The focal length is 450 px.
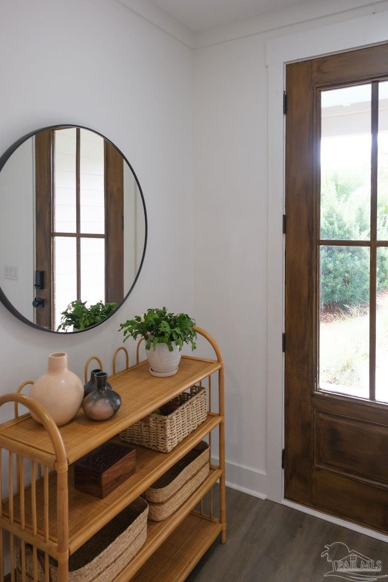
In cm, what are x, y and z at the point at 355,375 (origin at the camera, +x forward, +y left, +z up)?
(210, -76, -39)

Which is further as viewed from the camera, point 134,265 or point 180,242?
point 180,242

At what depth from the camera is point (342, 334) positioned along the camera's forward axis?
6.95 feet

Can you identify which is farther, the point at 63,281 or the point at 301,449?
the point at 301,449

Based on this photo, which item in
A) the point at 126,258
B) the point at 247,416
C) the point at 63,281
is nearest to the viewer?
the point at 63,281

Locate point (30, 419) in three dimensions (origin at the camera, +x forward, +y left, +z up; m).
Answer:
(1.42, 0.52, -0.41)

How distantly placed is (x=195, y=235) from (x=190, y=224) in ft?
0.23

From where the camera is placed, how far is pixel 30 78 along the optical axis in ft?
5.02

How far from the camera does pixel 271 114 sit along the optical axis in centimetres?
221

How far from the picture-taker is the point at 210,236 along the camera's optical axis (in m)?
2.49

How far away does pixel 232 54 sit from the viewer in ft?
7.62

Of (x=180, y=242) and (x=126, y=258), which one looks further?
(x=180, y=242)

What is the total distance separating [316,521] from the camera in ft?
7.20

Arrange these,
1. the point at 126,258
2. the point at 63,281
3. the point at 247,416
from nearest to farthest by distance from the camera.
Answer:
the point at 63,281
the point at 126,258
the point at 247,416

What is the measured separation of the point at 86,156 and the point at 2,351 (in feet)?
2.58

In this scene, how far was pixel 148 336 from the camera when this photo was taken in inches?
69.7

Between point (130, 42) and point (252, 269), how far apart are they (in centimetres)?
121

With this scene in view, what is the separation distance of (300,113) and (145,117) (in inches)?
28.9

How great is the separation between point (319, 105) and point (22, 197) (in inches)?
55.2

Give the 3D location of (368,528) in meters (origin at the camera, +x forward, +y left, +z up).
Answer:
(2.10, -0.81, -1.11)

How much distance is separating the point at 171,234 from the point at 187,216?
0.62 ft

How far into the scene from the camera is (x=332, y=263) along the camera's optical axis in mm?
2113

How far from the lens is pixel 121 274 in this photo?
1935mm
